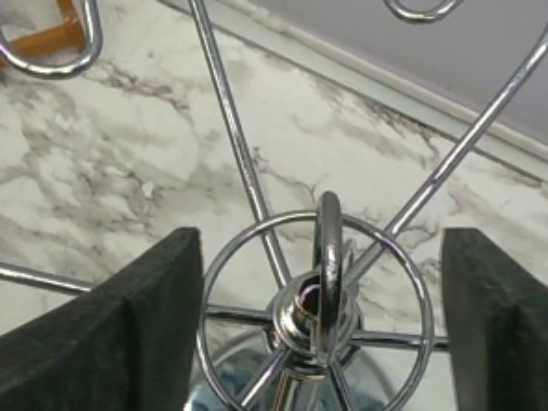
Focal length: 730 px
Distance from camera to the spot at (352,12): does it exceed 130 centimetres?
No

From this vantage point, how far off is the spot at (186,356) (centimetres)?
About 13.9 centimetres from the camera.

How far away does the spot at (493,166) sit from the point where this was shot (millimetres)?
I'd say 548 millimetres.

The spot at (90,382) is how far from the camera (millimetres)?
Estimated at 88 millimetres.

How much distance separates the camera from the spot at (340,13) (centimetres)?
Its depth is about 56.4 centimetres.

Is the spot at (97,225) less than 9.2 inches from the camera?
No

